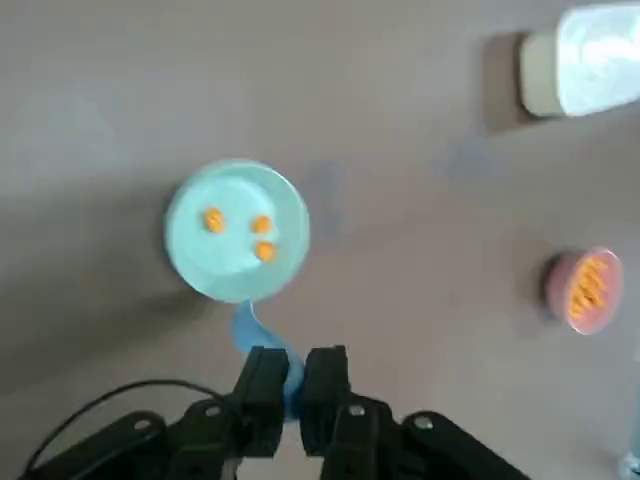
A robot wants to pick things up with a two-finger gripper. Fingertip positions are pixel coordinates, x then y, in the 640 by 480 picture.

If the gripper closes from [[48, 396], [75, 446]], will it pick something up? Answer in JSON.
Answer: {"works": true}

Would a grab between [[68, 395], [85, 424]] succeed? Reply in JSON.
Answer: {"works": true}

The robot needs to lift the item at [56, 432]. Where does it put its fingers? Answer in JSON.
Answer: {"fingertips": [[91, 385], [106, 411]]}

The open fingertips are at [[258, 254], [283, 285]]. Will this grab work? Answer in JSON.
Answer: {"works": true}

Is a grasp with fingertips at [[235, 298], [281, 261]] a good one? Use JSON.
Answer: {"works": false, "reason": "finger_hits_object"}

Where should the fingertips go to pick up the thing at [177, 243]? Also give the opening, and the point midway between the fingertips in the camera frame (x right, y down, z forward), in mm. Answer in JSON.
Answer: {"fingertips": [[165, 277], [241, 228]], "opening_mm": 80, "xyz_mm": [-107, 7, 350]}

